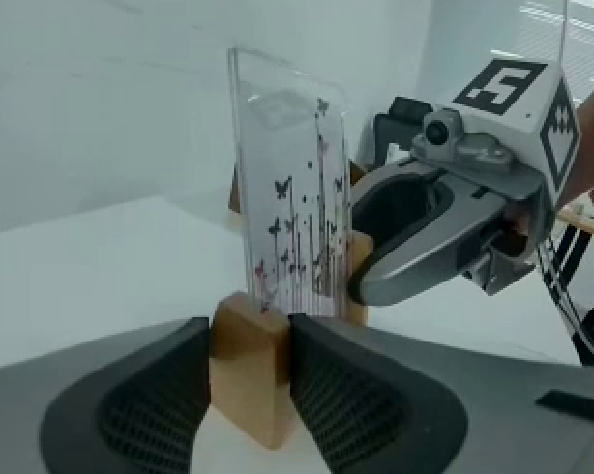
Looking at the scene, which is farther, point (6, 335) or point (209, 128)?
point (209, 128)

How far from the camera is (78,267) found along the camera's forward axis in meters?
0.244

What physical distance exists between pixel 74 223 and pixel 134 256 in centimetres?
10.6

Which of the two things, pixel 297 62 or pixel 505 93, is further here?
pixel 297 62

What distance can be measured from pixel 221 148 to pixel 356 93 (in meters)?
1.187

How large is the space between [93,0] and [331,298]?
1.931ft

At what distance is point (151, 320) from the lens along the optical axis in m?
0.225

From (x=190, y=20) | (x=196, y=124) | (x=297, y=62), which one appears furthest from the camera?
(x=297, y=62)

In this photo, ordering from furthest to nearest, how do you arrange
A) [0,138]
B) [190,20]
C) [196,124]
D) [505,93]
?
[196,124], [190,20], [0,138], [505,93]

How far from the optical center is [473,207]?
0.513 feet

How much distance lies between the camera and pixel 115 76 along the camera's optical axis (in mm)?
432

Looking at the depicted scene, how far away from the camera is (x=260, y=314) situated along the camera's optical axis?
0.335 ft

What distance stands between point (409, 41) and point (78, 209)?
253.1 cm

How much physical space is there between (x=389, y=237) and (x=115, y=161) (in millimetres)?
557

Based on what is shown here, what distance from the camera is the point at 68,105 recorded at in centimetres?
38.2

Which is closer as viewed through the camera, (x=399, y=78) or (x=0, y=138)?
(x=0, y=138)

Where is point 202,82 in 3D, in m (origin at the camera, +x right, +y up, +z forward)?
(-0.232, 0.384, 0.633)

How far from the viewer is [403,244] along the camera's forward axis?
15.8 cm

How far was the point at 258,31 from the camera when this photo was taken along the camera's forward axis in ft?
2.380

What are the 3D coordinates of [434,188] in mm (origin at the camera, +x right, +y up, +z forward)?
(90, 29, 184)

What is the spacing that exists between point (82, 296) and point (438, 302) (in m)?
0.364

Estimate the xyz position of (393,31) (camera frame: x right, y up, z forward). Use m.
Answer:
(0.835, 1.581, 1.951)

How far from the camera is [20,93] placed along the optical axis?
299 mm
